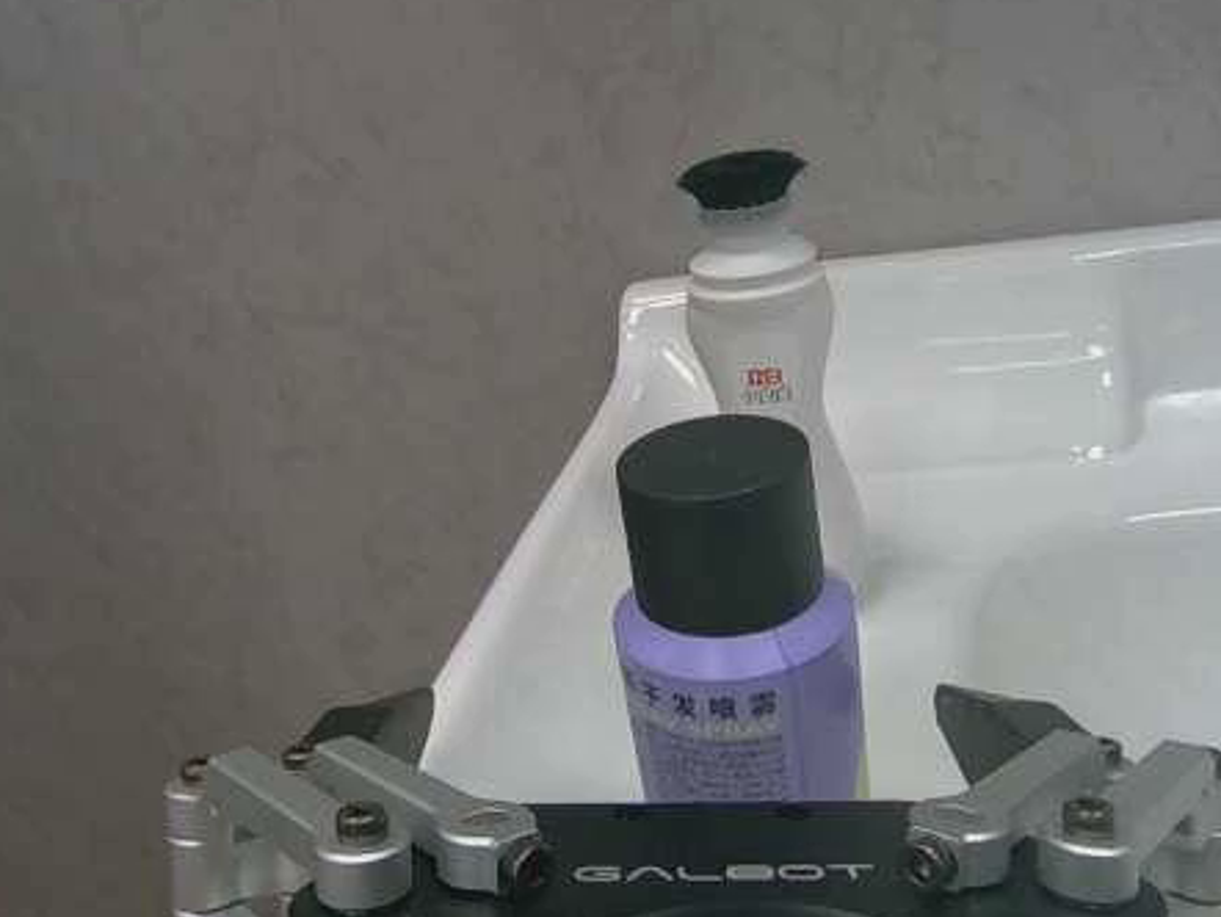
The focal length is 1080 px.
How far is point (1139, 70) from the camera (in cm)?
43.6
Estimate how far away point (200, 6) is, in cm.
50.2
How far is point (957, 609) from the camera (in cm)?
34.4
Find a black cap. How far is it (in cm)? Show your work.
Location: (716, 487)
Edge pixels: (627, 537), (816, 513)
Size in the image = √((816 − 627)² + (537 − 513)²) = 191 px
True size ≈ 3.2 cm
Depth = focal length × true size ÷ size in the image = 1080 × 3.2 ÷ 191 = 18.1 cm
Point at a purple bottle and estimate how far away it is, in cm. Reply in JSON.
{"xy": [733, 625], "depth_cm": 17.5}
